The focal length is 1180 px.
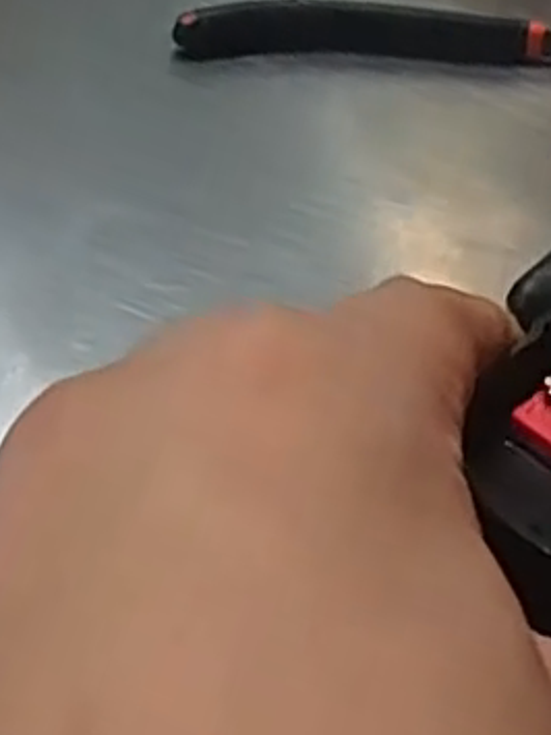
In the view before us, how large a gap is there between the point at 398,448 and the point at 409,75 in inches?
8.95

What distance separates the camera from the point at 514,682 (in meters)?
0.108

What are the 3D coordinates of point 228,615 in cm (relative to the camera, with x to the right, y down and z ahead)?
(-0.4, 2.0, 10.1)

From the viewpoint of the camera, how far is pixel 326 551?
104mm

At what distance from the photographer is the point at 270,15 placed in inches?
12.20

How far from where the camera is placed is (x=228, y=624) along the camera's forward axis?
0.101m

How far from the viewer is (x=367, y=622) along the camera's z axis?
102 millimetres

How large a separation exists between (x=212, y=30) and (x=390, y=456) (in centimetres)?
21.7

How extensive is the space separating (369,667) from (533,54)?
0.257m

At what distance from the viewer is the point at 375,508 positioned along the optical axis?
109mm

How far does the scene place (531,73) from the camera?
0.323 m

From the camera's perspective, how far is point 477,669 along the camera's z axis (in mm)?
106

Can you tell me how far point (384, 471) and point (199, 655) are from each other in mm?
25

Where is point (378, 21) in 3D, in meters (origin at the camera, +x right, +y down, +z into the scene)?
(0.029, -0.096, 0.317)

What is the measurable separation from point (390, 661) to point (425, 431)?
28mm

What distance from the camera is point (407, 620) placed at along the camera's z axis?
0.104m

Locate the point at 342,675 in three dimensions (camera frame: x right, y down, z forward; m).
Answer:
(0.005, 0.025, 0.100)
